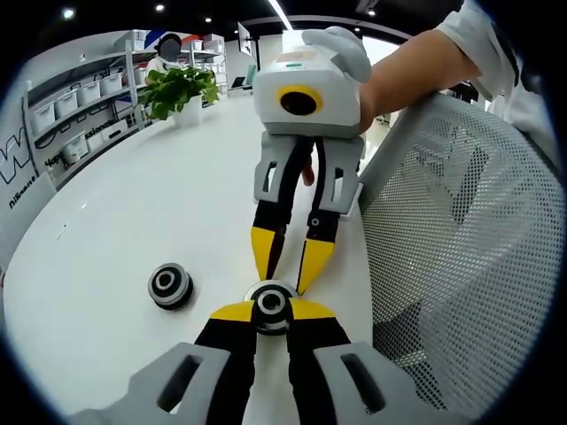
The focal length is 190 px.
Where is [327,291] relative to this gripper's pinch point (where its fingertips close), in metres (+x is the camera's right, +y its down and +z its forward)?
(0.037, 0.006, 0.032)

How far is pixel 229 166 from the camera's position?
32.2cm

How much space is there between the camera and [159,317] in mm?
123

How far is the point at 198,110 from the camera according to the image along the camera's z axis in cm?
66.2

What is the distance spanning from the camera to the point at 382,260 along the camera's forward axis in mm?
192

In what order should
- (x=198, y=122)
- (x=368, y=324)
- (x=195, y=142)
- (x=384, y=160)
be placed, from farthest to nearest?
(x=198, y=122), (x=195, y=142), (x=384, y=160), (x=368, y=324)

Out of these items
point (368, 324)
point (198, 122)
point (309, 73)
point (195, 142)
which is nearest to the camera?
point (309, 73)

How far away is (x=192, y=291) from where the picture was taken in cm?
14.6

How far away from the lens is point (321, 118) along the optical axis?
3.99 inches

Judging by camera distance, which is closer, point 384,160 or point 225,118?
point 384,160

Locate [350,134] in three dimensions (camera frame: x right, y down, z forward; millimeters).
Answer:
(50, -59, 119)

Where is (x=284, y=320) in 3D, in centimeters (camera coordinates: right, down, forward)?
(0.3, 7.2, 11.5)

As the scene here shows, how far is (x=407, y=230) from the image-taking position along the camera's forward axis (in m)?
0.18

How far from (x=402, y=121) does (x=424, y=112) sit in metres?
0.04

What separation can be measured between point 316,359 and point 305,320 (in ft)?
0.10

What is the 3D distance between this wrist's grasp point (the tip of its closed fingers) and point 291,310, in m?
0.02

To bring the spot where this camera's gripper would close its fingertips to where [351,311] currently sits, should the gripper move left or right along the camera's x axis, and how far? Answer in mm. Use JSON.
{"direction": "right", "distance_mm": 55}

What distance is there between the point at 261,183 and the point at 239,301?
0.326 ft

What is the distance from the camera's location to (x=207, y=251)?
0.597ft

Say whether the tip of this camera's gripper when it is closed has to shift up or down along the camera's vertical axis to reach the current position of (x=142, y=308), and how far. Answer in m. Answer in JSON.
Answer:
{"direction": "down", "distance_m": 0.030}

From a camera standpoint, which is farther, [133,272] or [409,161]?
[409,161]

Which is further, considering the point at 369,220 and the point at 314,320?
the point at 369,220

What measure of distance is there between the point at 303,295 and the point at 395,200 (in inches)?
6.55

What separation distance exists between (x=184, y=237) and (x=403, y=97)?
1.051 feet

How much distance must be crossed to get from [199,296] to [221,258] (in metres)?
0.04

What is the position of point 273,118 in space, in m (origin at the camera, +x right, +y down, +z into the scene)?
(-0.004, -0.063, 0.110)

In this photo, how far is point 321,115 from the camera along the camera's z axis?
9.9cm
